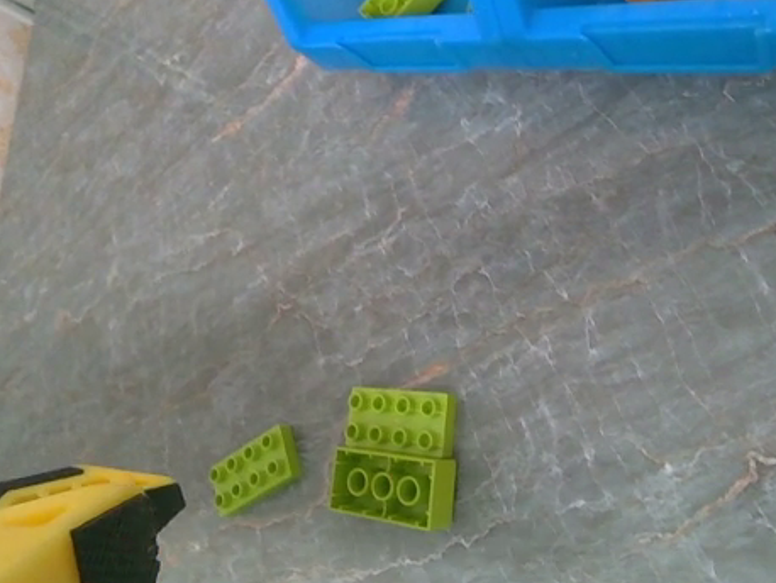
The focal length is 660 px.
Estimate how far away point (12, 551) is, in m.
0.07
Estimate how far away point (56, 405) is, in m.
0.54
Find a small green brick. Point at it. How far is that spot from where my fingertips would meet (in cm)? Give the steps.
Where the fingertips would meet: at (470, 513), depth ≈ 9.3 cm
Small green brick: at (253, 468), depth ≈ 39.2 cm
Ahead = object depth - fingertip depth = 39.2 - 9.3 = 29.9 cm
Right of the fingertips ≈ -12.8 cm
Down from the fingertips ≈ 8.6 cm
Straight-line distance = sqrt(ahead^2 + right^2 + down^2) = sqrt(29.9^2 + (-12.8)^2 + 8.6^2) = 33.6 cm
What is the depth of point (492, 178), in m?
0.36
